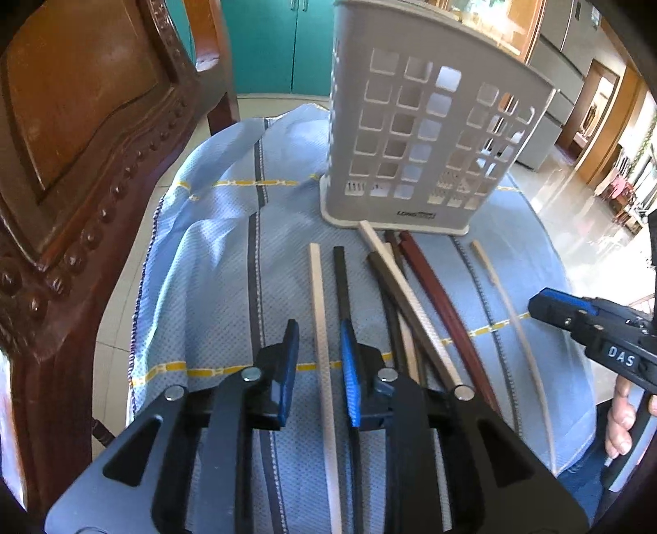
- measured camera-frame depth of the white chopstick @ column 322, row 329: 13.9 cm.
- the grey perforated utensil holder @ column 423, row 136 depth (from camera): 11.8 cm.
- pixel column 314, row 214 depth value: 18.6 cm.
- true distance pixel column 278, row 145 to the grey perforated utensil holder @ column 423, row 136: 15.1 cm.
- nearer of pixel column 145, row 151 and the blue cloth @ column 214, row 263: Pixel column 145, row 151.
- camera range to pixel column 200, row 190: 18.4 cm.
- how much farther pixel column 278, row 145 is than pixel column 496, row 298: 6.1 cm.
